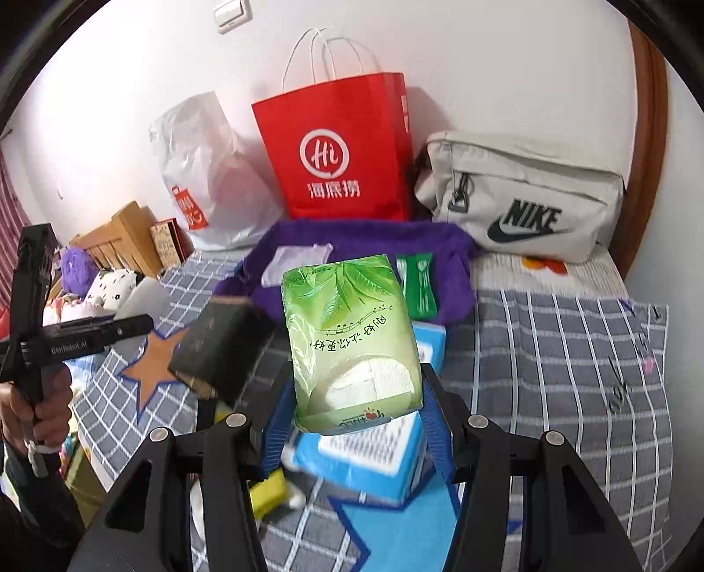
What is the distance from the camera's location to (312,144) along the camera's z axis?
14.68 inches

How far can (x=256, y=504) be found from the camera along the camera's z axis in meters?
0.170

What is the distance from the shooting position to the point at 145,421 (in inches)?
10.50

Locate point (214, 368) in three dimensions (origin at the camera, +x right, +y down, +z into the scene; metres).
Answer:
(-0.152, 0.073, 0.254)

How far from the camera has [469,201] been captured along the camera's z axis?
35.7 cm

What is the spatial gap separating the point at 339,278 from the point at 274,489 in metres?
0.195

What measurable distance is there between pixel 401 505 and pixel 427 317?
0.688 feet

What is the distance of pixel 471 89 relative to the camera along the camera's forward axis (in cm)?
32.8

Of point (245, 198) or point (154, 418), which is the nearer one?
point (154, 418)

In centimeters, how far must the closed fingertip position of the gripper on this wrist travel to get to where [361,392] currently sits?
3.0

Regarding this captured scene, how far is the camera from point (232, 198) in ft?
1.408

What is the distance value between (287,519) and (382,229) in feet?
1.360

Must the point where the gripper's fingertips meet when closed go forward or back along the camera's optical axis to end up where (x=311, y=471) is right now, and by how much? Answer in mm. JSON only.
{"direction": "forward", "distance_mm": 45}

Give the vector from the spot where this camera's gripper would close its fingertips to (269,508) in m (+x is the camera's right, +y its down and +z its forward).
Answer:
(-0.078, 0.145, 0.045)

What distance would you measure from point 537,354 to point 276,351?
31.7 centimetres

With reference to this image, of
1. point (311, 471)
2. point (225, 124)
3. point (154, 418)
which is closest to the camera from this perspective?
point (311, 471)

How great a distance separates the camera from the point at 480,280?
0.353 meters

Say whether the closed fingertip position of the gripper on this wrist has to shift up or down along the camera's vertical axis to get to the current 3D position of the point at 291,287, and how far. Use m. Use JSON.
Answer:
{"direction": "up", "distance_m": 0.042}

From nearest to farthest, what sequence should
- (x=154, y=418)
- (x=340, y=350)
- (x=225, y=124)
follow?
(x=340, y=350) → (x=154, y=418) → (x=225, y=124)

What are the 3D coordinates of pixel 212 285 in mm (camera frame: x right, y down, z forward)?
(-269, -26, 452)

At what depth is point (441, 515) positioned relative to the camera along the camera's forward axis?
169mm

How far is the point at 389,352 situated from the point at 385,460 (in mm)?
117

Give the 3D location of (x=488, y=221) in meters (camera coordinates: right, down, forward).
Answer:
(0.192, -0.114, 0.355)

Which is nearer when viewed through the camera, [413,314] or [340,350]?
[340,350]

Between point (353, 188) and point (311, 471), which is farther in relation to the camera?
point (353, 188)

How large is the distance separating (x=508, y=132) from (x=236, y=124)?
56.3cm

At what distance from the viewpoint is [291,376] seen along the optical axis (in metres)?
0.103
